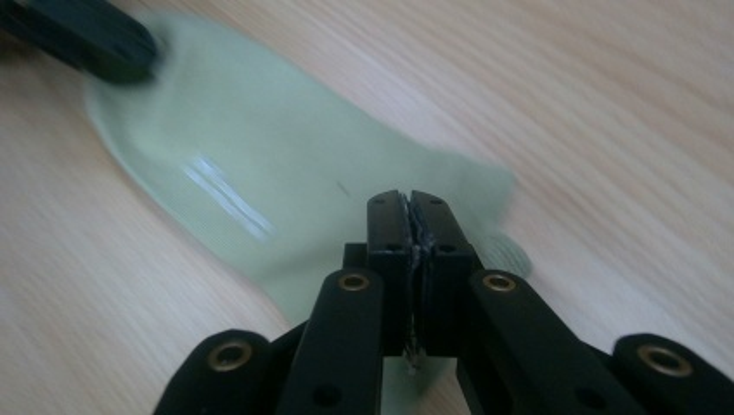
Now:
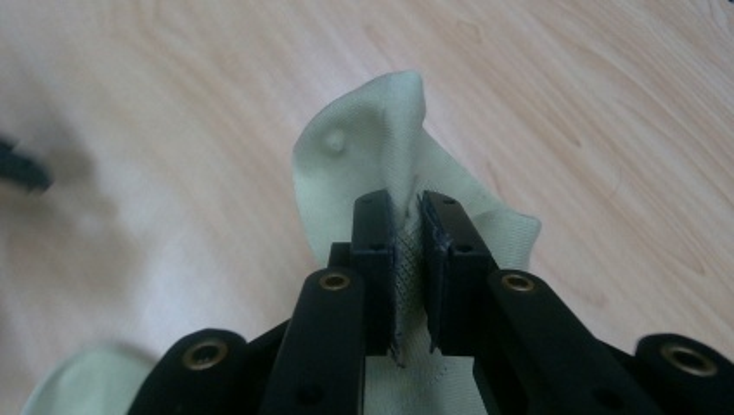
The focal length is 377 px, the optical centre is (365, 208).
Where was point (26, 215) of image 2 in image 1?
out of view
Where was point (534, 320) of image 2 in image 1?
on the gripper
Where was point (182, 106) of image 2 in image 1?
out of view
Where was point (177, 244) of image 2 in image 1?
out of view
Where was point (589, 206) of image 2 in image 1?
out of view
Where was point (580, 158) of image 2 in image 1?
out of view
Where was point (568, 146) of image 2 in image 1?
out of view
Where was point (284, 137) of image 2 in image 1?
out of view
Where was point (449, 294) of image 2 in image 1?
on the gripper
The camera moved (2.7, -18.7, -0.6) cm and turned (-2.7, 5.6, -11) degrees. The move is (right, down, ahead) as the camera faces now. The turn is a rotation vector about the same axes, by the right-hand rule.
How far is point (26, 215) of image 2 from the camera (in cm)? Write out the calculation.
Match in image 1: out of view, so can't triangulate
Depth by eye ≈ 18.3 cm
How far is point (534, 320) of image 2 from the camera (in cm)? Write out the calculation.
Match in image 1: it moves with the camera, so can't triangulate
Depth by eye ≈ 6.1 cm
